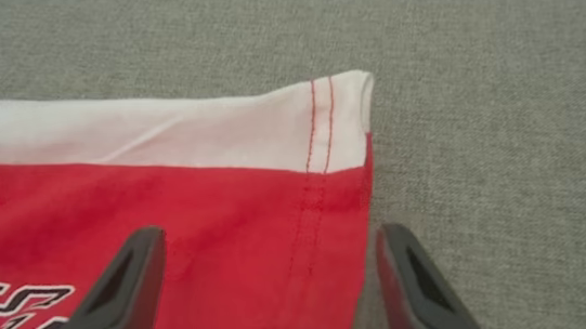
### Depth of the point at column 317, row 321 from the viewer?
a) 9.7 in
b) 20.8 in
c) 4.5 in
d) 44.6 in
c) 4.5 in

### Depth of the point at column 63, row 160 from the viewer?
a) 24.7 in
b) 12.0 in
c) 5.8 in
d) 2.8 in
c) 5.8 in

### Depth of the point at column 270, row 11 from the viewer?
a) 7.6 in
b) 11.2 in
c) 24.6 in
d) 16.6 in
a) 7.6 in

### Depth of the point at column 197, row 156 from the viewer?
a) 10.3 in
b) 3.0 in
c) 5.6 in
c) 5.6 in

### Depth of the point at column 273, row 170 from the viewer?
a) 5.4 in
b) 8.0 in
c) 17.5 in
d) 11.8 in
a) 5.4 in

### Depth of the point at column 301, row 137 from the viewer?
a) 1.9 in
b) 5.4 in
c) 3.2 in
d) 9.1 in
b) 5.4 in

